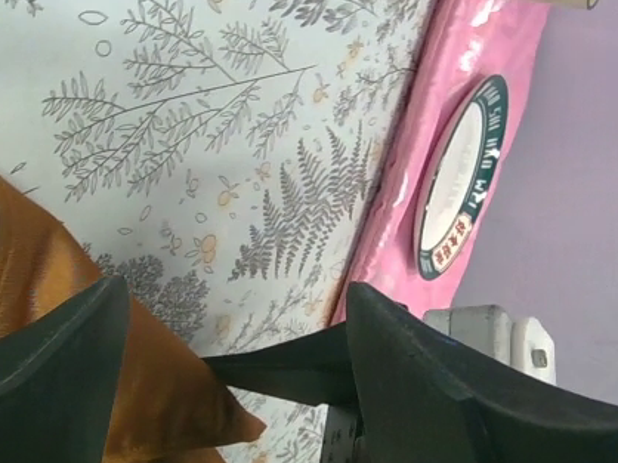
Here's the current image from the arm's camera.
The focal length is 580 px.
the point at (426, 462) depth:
3 inches
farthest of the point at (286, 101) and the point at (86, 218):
the point at (286, 101)
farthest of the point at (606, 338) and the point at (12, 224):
the point at (606, 338)
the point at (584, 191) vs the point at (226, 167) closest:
the point at (226, 167)
